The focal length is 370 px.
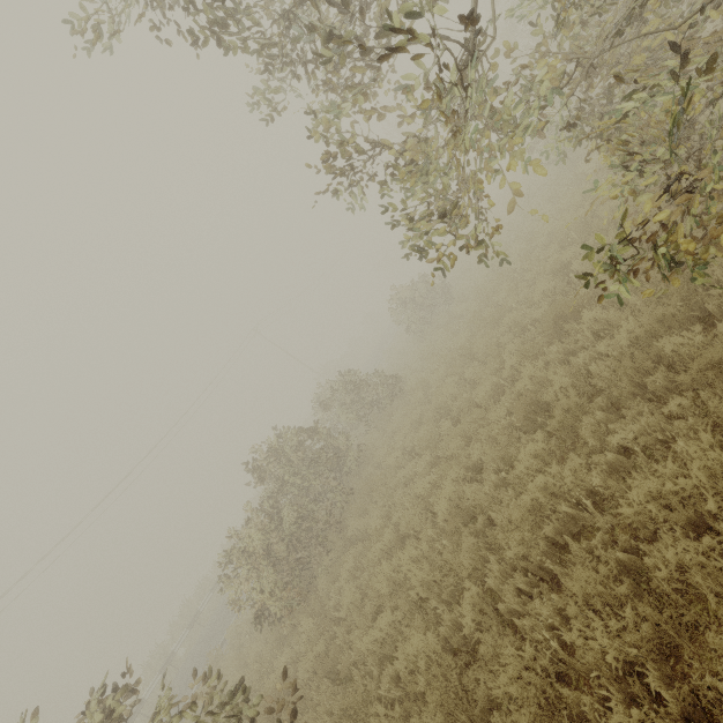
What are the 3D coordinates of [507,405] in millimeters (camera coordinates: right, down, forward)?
(2740, 832, 6906)

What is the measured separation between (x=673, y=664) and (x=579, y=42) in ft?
24.2

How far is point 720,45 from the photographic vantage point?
317 cm

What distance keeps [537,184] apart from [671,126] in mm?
17403

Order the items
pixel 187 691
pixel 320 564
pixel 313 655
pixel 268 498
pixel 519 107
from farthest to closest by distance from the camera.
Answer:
pixel 187 691 → pixel 268 498 → pixel 320 564 → pixel 313 655 → pixel 519 107

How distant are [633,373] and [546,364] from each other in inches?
94.1

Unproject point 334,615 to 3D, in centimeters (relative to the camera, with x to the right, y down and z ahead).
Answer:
(-57, 538, 787)

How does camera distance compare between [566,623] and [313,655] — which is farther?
[313,655]

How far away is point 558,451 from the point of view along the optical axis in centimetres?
517

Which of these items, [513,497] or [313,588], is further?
[313,588]

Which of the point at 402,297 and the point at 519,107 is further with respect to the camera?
the point at 402,297

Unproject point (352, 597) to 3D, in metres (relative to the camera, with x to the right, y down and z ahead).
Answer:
(-0.16, 4.56, 7.15)

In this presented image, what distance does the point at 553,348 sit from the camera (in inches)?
264

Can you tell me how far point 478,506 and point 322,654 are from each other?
14.1 feet

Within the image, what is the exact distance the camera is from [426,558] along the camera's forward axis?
6502 mm

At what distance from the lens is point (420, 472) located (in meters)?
8.21

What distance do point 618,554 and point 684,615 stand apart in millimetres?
562

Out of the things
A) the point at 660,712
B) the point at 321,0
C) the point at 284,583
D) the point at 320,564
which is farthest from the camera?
the point at 320,564

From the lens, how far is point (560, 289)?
27.7 feet

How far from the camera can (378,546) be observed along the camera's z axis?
751cm

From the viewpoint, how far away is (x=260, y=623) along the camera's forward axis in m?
9.26

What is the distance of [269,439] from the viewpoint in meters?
12.1
